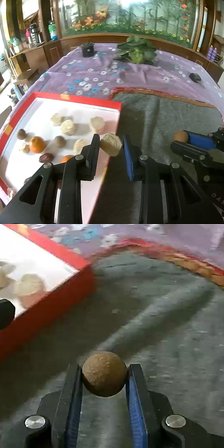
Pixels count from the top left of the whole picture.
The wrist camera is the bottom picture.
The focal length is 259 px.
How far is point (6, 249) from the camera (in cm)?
31.2
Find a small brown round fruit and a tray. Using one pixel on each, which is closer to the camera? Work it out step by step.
Small brown round fruit: pixel (104, 373), depth ≈ 10.8 cm
Tray: pixel (55, 299), depth ≈ 21.1 cm
Comparison: 10.8 < 21.1
Closer: small brown round fruit
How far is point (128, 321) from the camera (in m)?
0.21
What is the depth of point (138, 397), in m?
0.09
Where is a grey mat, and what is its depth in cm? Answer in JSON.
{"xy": [222, 345], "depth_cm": 18.7}
